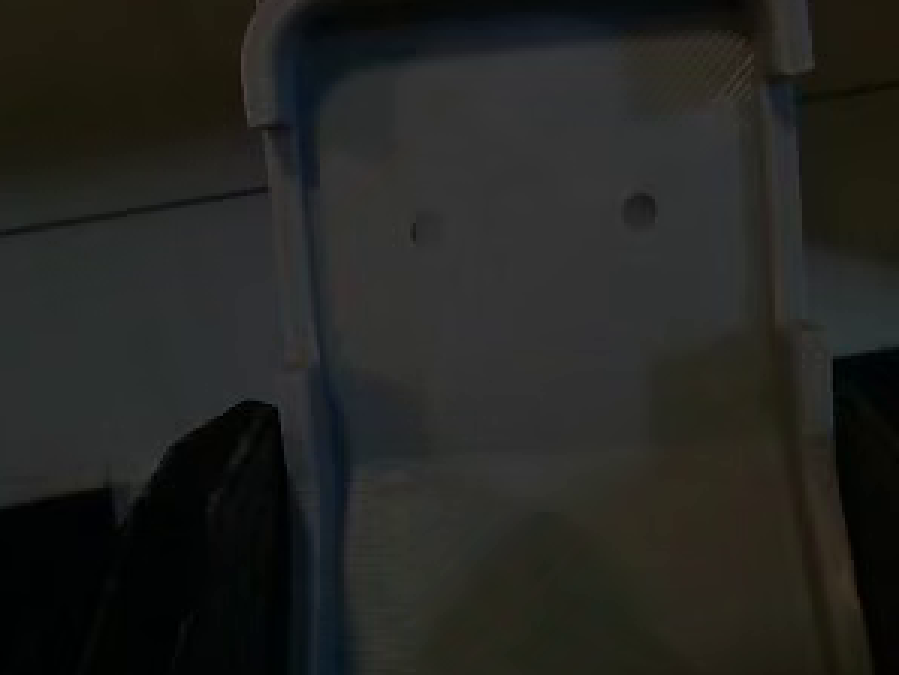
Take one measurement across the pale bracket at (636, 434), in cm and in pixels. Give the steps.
Actual size ≈ 4.6 cm
Edge pixels: (297, 468), (831, 416)
Size in the image = sqrt((831 - 297)^2 + (468 - 416)^2) = 537 px
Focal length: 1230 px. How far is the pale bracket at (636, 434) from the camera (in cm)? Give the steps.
Depth = focal length * actual size / size in the image = 1230 * 4.6 / 537 = 10.5 cm
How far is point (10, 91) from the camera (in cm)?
83.4
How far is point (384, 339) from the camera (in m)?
0.109
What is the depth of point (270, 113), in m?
0.107
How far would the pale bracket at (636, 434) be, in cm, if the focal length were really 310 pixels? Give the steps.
Depth = focal length * actual size / size in the image = 310 * 4.6 / 537 = 2.7 cm
